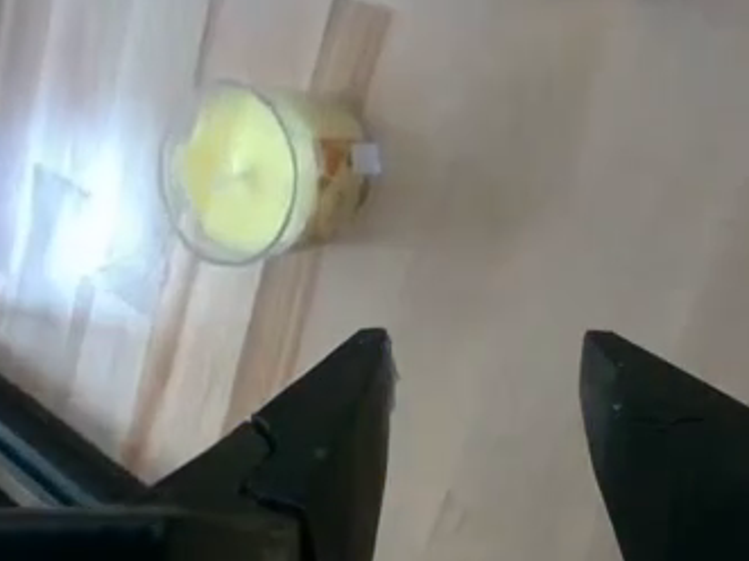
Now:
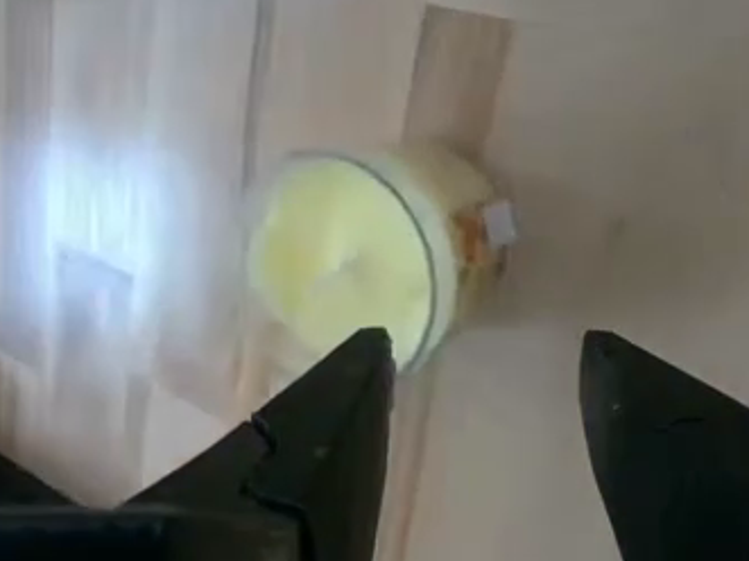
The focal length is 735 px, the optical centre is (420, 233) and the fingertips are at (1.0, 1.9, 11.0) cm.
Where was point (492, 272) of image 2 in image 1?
[355, 194]
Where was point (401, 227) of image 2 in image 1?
[280, 144]
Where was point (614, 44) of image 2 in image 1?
[460, 34]
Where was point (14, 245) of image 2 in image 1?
out of view
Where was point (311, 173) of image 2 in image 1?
[225, 101]
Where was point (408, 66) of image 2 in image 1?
[318, 38]
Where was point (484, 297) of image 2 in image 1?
[348, 214]
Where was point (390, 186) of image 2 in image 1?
[276, 113]
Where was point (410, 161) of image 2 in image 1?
[297, 98]
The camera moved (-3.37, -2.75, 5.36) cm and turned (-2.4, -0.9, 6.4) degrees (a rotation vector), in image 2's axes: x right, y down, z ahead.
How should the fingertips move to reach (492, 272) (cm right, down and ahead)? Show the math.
Same point in image 1: (355, 194)
Lens distortion: small
Without the rotation = (355, 194) rotated by (2.4, 0.9, -6.4) degrees = (361, 170)
Disparity in x = 361 - 492 = -131 px
Pixels from centre = 361 - 420 = -59 px
Depth = (focal length * move right - pixels from centre * move ahead) / disparity = (735 * (-3.37) - (-59) * 5.36) / (-131) = (-2476.95 - (-316.24)) / (-131) = -2160.71 / (-131) = 16.5 cm
Right of the camera = (x - centre x) * depth / focal length = (492 - 420) * 16.5 / 735 = 1.6 cm
Down from the camera = (y - centre y) * depth / focal length = (272 - 233) * 16.5 / 735 = 0.9 cm
From the fingertips = (right, down, depth) - fingertips = (1.6, 0.9, 16.5) - (1.0, 1.9, 11.0) = (0.6, -1.0, 5.5) cm
Between the fingers? no
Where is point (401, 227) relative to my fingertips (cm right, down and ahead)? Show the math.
Same point in image 1: (280, 144)
Lens distortion: small
Without the rotation = (280, 144) rotated by (2.4, 0.9, -6.4) degrees = (280, 129)
Disparity in x = 280 - 401 = -121 px
Pixels from centre = 280 - 420 = -140 px
Depth = (focal length * move right - pixels from centre * move ahead) / disparity = (735 * (-3.37) - (-140) * 5.36) / (-121) = (-2476.95 - (-750.4)) / (-121) = -1726.55 / (-121) = 14.3 cm
Right of the camera = (x - centre x) * depth / focal length = (401 - 420) * 14.3 / 735 = -0.4 cm
Down from the camera = (y - centre y) * depth / focal length = (227 - 233) * 14.3 / 735 = -0.1 cm
From the fingertips = (right, down, depth) - fingertips = (-0.4, -0.1, 14.3) - (1.0, 1.9, 11.0) = (-1.4, -2.0, 3.3) cm
Between the fingers? no
